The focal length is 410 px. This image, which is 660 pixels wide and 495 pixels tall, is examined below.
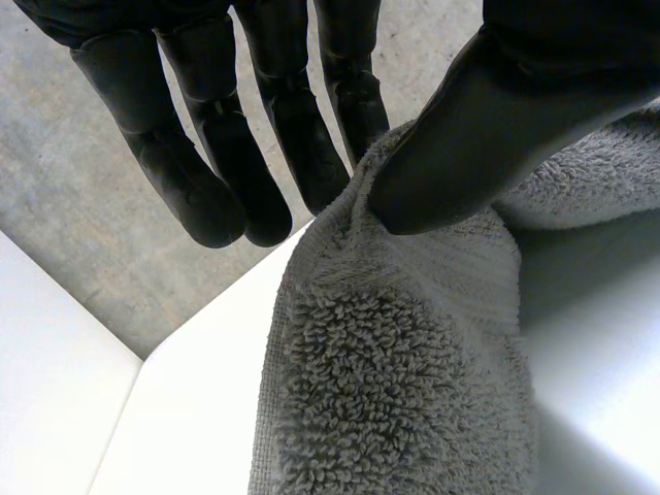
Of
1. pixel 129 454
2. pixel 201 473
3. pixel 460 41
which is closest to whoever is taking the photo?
pixel 201 473

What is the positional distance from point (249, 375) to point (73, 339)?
34.8 cm

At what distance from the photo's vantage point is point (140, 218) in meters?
0.664

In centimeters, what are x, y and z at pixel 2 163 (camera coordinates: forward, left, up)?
(60.1, 49.2, 13.1)

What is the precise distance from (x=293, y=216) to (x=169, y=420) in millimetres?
398

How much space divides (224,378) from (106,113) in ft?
1.522

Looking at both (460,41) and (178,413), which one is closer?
(178,413)

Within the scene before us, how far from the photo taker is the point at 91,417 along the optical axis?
0.502 metres

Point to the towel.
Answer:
(393, 381)

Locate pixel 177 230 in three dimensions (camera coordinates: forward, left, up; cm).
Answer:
(68.2, 25.8, 3.5)

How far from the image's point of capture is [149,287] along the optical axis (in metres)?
0.688

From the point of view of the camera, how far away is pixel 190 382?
48.0 centimetres

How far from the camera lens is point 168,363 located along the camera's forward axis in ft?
1.931

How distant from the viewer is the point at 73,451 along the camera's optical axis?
1.468 ft

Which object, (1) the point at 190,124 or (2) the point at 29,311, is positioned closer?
(2) the point at 29,311

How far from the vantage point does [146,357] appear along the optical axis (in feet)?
2.333

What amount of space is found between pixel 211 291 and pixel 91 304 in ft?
0.639

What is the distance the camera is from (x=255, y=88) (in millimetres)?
669
